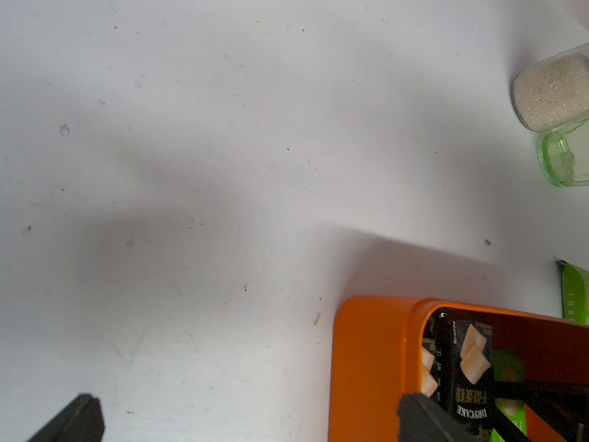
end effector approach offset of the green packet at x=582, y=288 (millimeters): 183
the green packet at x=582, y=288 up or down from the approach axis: down
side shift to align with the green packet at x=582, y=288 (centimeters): right by 31
